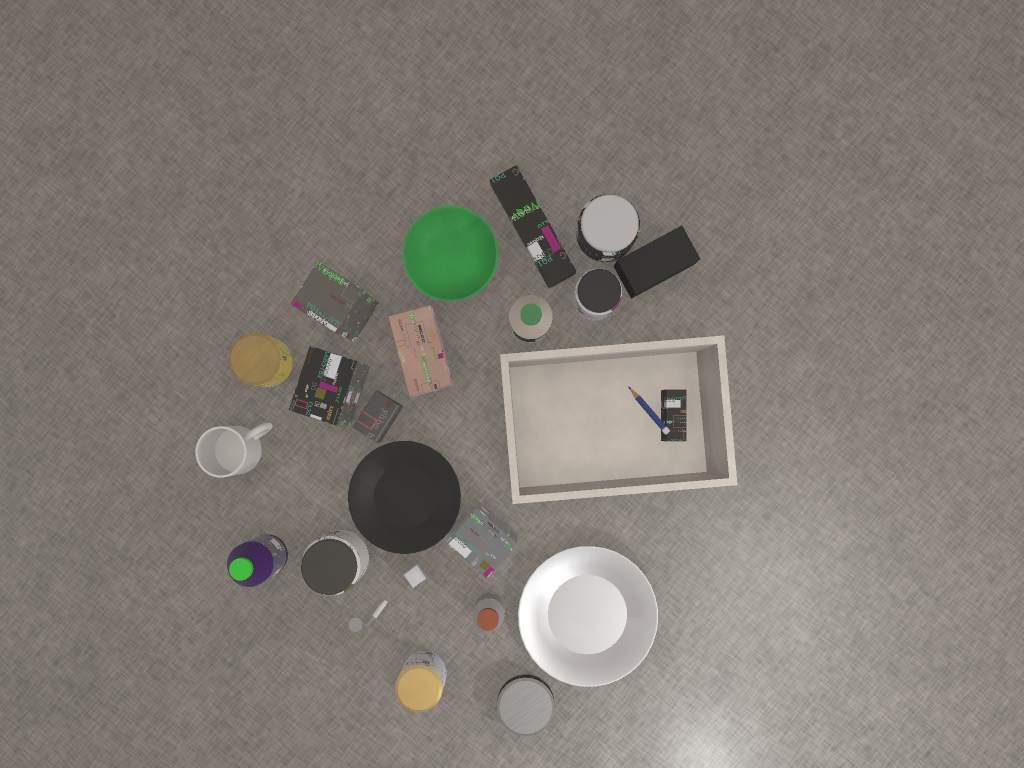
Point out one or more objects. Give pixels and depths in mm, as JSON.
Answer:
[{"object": "plate", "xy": [588, 616], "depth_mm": 2010}]

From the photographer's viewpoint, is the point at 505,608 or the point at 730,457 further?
the point at 505,608

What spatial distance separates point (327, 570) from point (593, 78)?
0.827m

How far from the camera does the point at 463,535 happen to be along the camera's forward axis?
6.172 ft

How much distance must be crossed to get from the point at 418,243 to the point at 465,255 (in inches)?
2.85

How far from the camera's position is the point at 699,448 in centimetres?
201.6

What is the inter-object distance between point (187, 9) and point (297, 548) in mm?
829

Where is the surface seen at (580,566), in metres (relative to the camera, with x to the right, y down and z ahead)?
(0.102, 0.271, 2.006)

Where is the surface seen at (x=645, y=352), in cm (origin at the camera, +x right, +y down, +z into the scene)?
(18.7, -4.4, 189.3)

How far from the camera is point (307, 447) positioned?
6.637 ft

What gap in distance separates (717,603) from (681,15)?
883 mm

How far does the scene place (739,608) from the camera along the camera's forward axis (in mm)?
2013

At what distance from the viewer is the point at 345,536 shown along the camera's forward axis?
1937 millimetres

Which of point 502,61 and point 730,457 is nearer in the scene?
point 730,457

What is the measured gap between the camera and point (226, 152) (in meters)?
2.035

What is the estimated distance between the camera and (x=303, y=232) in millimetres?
2031

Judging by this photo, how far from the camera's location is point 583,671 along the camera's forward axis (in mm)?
1998
